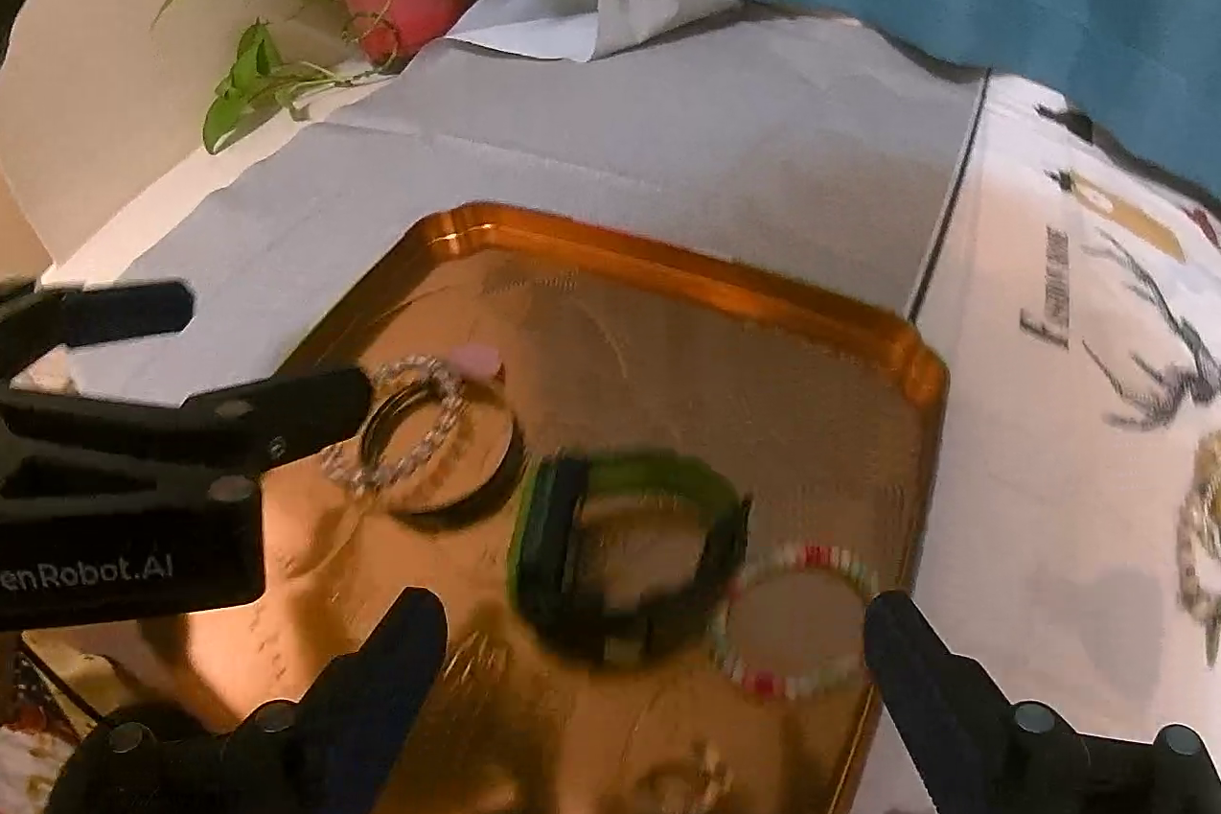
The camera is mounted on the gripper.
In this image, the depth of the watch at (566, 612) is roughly 6 inches.
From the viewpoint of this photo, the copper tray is 5 inches away.
